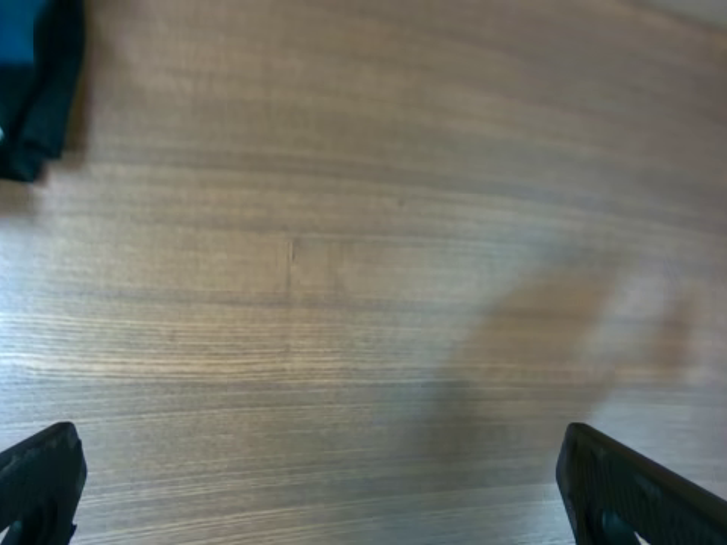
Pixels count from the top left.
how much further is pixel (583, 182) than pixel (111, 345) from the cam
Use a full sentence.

The depth offset of pixel (583, 182) relative to pixel (111, 345) is 171 millimetres.

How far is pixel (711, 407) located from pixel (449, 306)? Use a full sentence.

Measured in 3D, the distance from pixel (711, 407) to pixel (449, 306) is 294 millimetres.

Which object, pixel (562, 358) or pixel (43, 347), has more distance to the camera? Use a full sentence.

Between pixel (562, 358) and pixel (43, 347), the greater distance from the camera belongs to pixel (562, 358).

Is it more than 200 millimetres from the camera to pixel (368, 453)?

Yep.

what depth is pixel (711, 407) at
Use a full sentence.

From where the picture was taken, pixel (711, 407) is about 483 millimetres away.

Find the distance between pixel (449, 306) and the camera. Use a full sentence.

Pixel (449, 306) lies at roughly 388 millimetres from the camera.

